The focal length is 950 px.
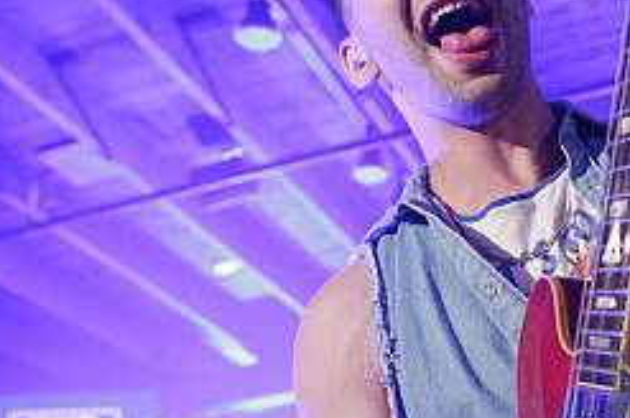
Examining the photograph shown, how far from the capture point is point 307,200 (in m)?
9.21

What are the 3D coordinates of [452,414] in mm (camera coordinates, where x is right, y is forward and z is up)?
(225, 1523, -337)

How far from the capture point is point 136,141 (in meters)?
8.28

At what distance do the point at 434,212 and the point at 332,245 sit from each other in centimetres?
855

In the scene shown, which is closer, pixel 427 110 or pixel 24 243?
pixel 427 110

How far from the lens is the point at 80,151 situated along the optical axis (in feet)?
27.6

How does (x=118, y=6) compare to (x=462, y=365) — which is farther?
(x=118, y=6)

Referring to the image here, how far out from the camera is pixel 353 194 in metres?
9.30

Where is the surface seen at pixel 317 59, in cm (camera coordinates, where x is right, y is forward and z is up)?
(4, 737, 113)

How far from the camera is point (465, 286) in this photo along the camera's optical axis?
157 cm

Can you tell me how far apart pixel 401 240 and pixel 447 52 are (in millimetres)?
368

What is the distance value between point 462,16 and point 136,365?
1145 centimetres

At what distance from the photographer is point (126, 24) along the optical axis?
6856mm

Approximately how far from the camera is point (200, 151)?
8.41m

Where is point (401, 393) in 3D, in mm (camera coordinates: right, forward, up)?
(151, 1623, -320)

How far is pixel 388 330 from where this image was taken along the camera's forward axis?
1.68m

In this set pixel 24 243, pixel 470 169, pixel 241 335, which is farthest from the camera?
pixel 241 335

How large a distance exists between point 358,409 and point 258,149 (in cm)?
673

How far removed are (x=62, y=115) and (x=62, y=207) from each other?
4.87 feet

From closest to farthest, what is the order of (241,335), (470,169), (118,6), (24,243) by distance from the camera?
(470,169)
(118,6)
(24,243)
(241,335)

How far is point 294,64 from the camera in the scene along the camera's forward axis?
7.47 meters

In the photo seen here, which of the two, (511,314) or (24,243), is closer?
(511,314)

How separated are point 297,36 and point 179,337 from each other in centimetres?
598
